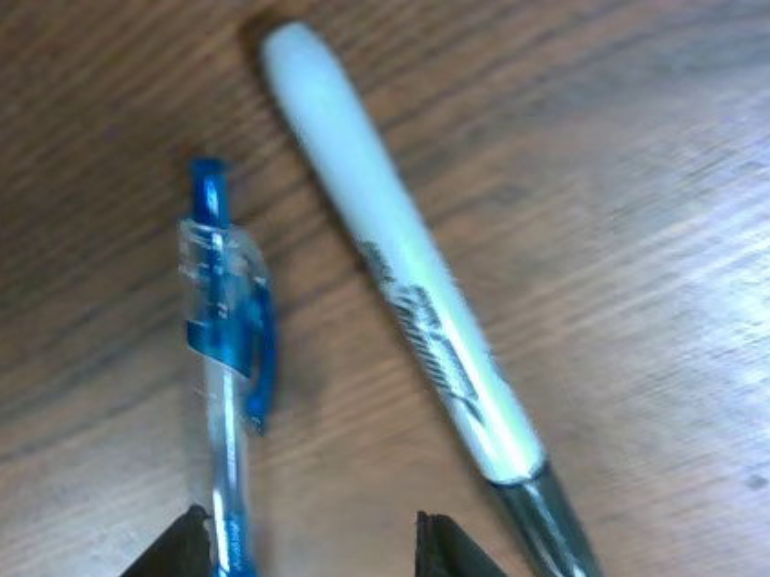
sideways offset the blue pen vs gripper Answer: left: 1.7 cm
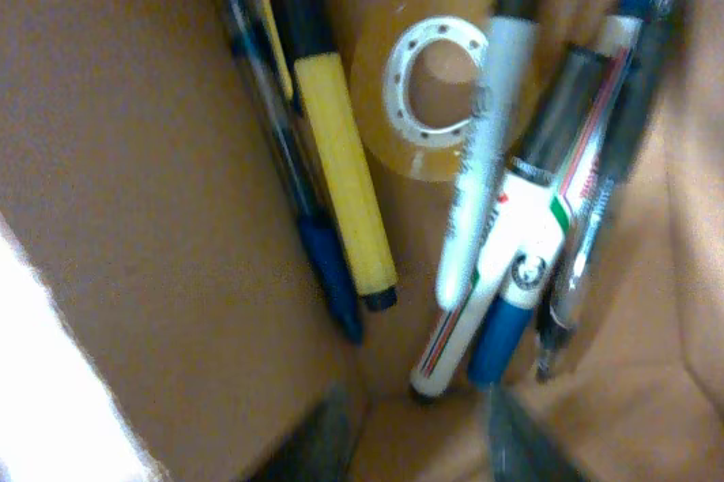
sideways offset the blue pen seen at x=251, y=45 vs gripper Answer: left: 5.3 cm
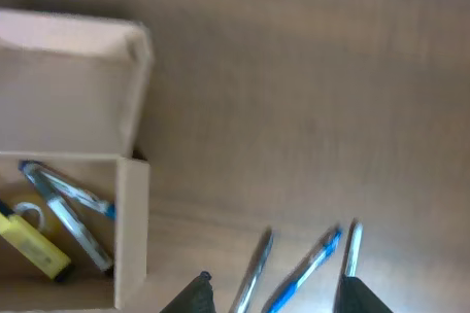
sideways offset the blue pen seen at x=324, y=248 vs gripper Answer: right: 5.5 cm
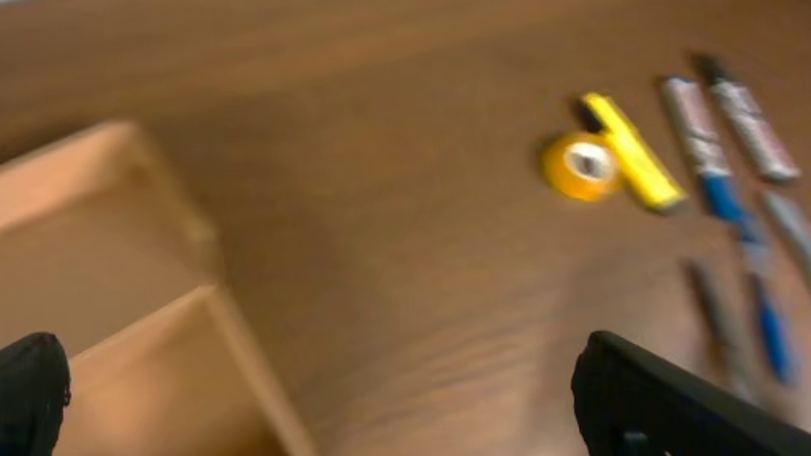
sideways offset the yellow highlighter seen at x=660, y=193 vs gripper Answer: right: 27.8 cm
